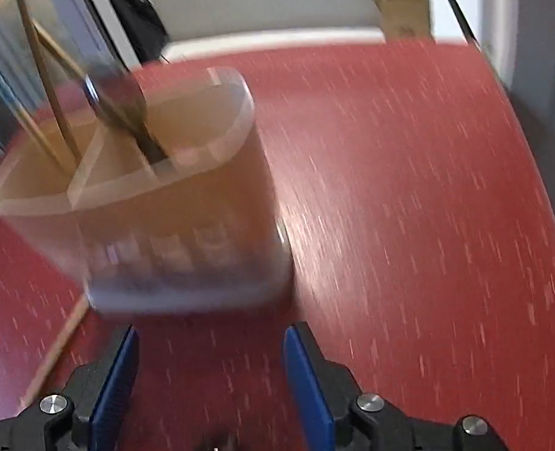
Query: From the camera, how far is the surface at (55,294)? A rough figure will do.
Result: 0.28 m or so.
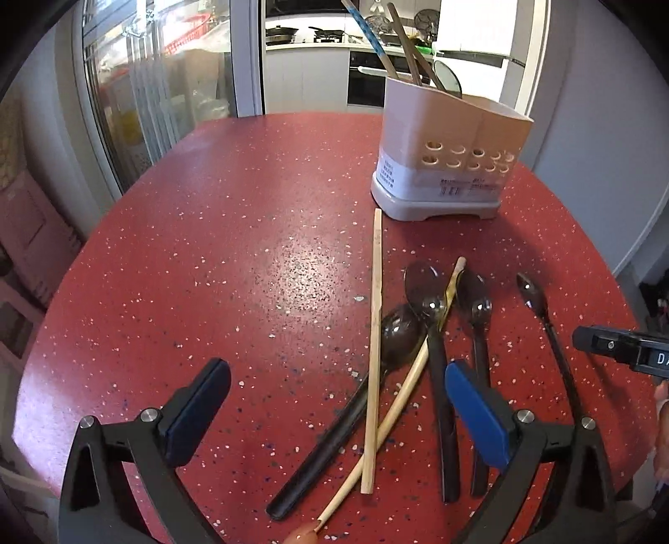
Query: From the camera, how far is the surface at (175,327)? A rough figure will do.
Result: 0.16 m or so.
